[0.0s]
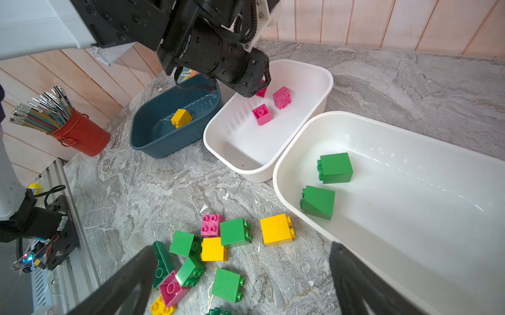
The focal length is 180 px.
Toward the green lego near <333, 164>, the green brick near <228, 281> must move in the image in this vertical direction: up.
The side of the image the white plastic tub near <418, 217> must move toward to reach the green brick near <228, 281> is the left.
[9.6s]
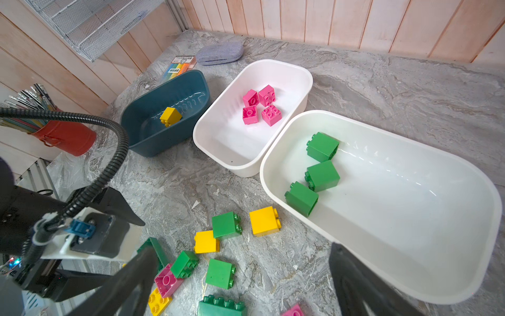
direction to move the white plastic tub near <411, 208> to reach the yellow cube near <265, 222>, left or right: left
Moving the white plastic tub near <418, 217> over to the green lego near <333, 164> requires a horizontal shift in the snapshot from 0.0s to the left.
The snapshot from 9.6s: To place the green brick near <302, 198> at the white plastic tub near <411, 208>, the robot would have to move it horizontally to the right in the image.
